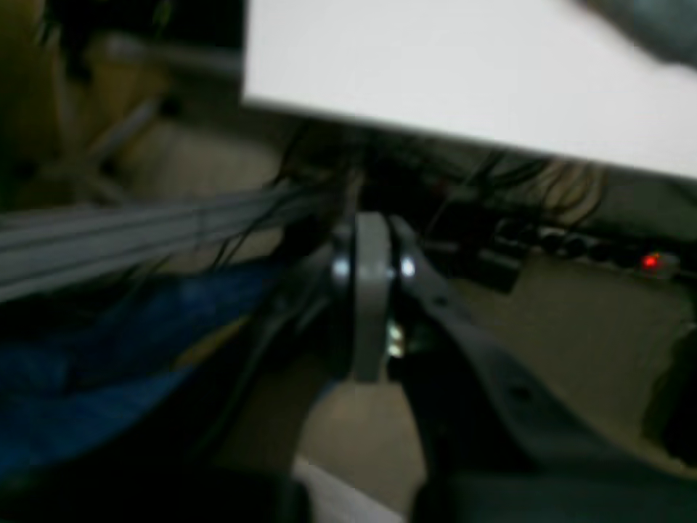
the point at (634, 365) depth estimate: 32.1 inches
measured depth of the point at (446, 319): 3.1 inches
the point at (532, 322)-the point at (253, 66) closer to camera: The point at (253, 66)
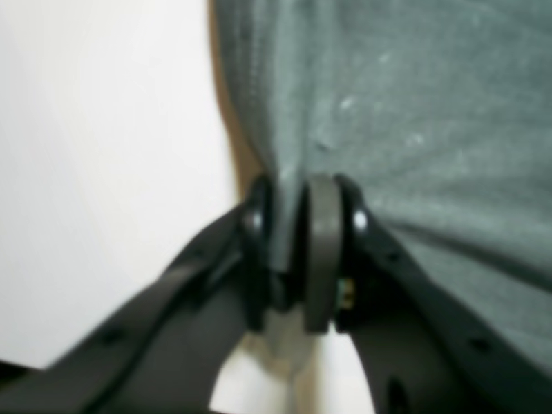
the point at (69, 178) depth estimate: 5.2 inches
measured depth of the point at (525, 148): 5.0 inches
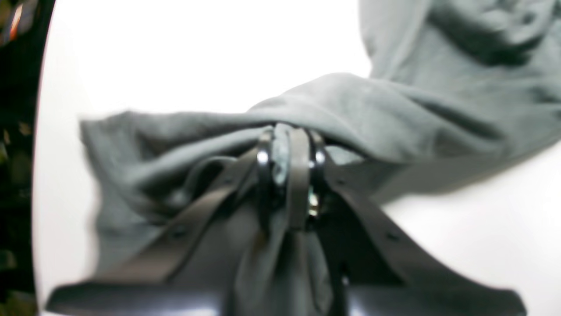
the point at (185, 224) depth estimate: 2.5 inches
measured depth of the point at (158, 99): 10.0 inches
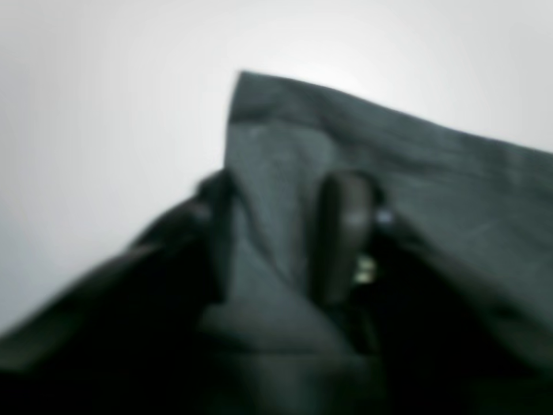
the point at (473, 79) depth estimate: 5.0 inches
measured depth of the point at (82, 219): 4.9 inches
